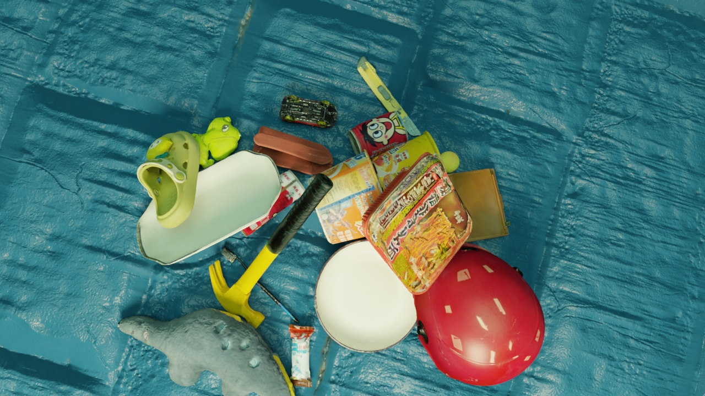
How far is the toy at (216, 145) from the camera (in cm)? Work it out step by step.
Opposite edges: (199, 162), (241, 135)
Actual size parallel to the image plane ≈ 9.0 cm
Size in pixels = √((241 - 199)² + (162 - 135)²) = 50 px
Focal length ≈ 510 px
Distance from the camera = focal length · actual size / size in pixels = 510 · 9.0 / 50 = 91.8 cm
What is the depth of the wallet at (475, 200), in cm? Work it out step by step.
Opposite edges: (472, 170), (490, 238)
Actual size parallel to the image plane ≈ 13.1 cm
Size in pixels = √((490 - 472)² + (238 - 170)²) = 70 px
Distance from the camera = focal length · actual size / size in pixels = 510 · 13.1 / 70 = 95.4 cm
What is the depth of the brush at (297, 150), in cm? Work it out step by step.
Opposite edges: (253, 140), (332, 165)
Actual size parallel to the image plane ≈ 14.9 cm
Size in pixels = √((332 - 253)² + (165 - 140)²) = 83 px
Distance from the camera = focal length · actual size / size in pixels = 510 · 14.9 / 83 = 91.6 cm
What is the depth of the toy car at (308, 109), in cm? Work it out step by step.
Opposite edges: (281, 106), (337, 116)
Actual size parallel to the image plane ≈ 10.6 cm
Size in pixels = √((337 - 281)² + (116 - 106)²) = 57 px
Distance from the camera = focal length · actual size / size in pixels = 510 · 10.6 / 57 = 94.8 cm
